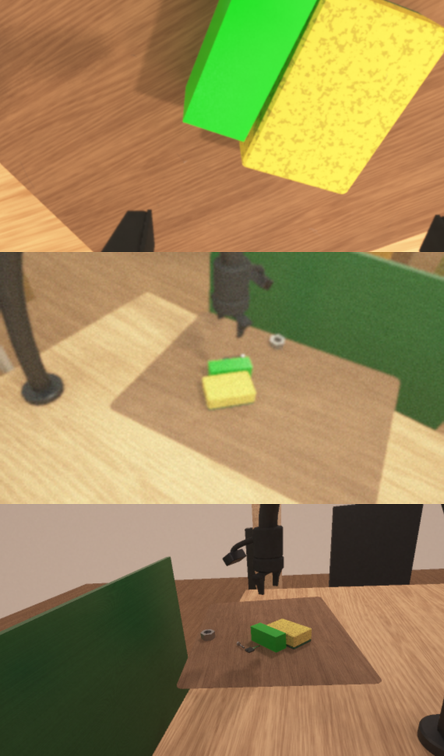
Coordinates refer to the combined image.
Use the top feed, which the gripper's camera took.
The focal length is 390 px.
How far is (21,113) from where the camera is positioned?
25.9cm

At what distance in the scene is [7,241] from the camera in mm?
319

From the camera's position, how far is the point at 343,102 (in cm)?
22.1

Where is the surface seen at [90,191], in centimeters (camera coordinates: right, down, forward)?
(-10.0, 5.0, 29.6)

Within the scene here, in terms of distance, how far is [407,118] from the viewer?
27.3cm

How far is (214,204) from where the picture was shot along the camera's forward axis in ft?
1.00

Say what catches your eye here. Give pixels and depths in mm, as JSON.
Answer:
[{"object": "sponge", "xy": [342, 88], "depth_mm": 216}, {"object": "block", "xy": [250, 42], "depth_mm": 195}]

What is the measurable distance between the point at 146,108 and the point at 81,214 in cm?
11.1

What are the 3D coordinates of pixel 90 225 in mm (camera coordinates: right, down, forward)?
(-107, 80, 313)

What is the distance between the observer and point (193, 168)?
11.34 inches

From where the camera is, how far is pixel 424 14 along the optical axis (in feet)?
0.78

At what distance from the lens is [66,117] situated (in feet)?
0.86
